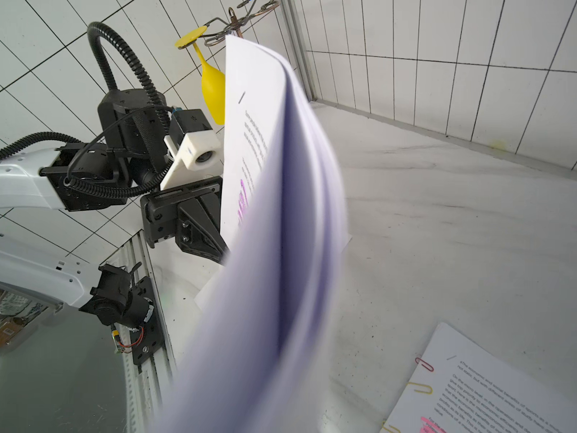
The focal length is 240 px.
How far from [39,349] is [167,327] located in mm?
416

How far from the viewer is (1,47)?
0.422 metres

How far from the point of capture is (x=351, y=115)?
0.725 meters

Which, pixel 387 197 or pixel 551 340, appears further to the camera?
pixel 387 197

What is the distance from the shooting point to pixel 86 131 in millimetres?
555

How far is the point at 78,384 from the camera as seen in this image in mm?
493

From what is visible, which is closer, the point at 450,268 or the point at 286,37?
the point at 450,268

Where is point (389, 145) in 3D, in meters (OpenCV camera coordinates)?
(0.240, -0.157, 0.598)

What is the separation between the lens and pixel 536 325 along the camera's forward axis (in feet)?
1.078

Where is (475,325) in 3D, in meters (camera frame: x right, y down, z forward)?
(0.252, 0.138, 0.347)

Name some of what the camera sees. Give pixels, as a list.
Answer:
- purple highlighter band (242, 201)

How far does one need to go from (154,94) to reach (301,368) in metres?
0.258

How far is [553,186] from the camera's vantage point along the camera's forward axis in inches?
16.64

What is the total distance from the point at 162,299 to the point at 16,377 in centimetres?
43.0

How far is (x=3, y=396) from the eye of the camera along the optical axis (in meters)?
0.539

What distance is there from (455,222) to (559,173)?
18.5 cm

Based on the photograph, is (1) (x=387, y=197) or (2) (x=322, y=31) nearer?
(1) (x=387, y=197)

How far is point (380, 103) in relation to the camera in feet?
2.214
